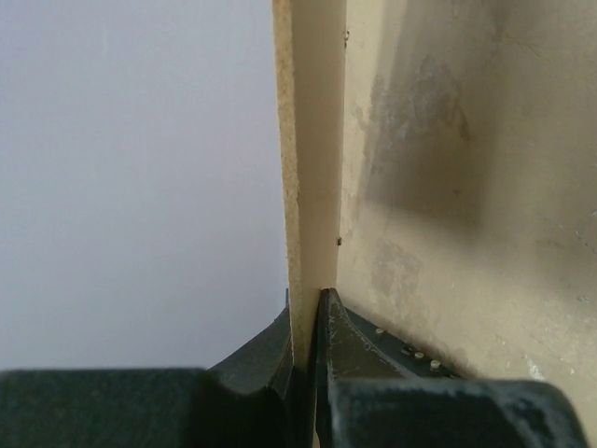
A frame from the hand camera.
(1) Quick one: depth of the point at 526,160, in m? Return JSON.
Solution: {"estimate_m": 0.338}
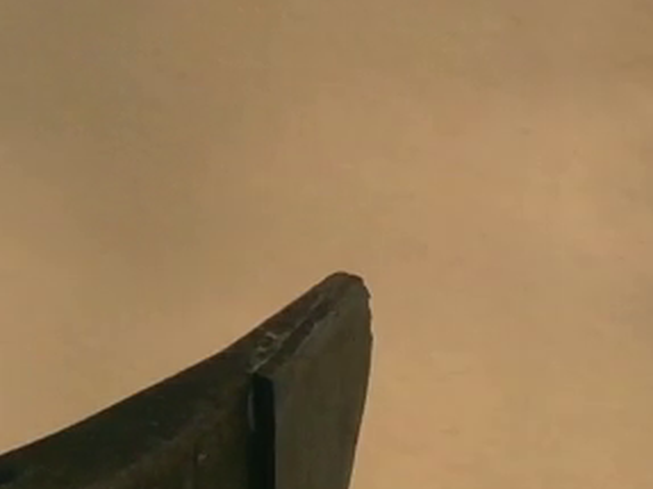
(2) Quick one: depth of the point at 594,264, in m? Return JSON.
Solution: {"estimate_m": 0.199}
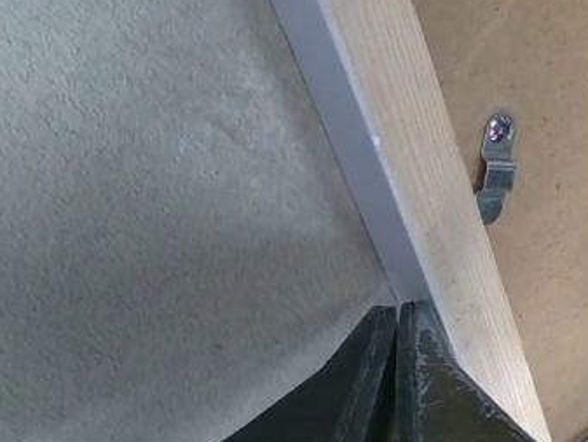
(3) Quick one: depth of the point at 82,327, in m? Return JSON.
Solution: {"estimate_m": 0.136}
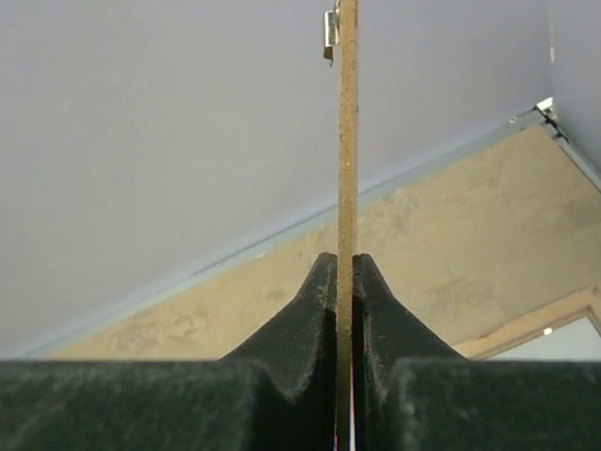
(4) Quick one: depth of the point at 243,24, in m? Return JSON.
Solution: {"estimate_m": 0.539}
